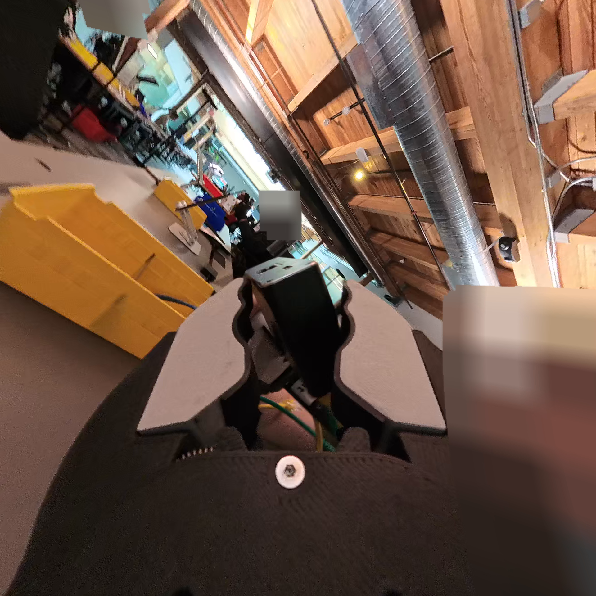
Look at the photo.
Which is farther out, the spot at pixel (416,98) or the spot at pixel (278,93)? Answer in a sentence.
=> My answer is the spot at pixel (278,93).
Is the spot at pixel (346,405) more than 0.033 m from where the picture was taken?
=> Yes.
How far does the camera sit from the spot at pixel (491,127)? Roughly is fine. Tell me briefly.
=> About 2.0 m.
